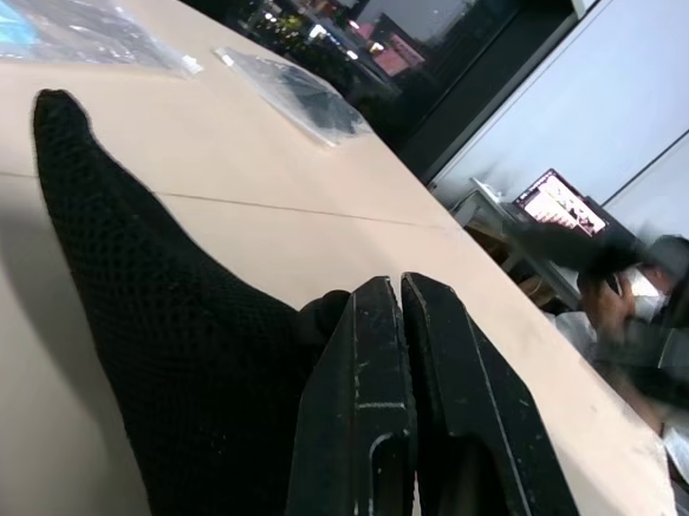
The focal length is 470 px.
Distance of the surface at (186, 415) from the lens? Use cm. 10.7 centimetres
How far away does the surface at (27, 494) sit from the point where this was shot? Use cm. 12.1 centimetres
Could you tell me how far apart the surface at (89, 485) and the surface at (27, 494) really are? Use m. 0.014 metres
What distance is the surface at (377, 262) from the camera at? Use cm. 40.4 centimetres
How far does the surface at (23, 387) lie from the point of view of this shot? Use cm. 13.8 centimetres
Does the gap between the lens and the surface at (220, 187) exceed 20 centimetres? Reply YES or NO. YES
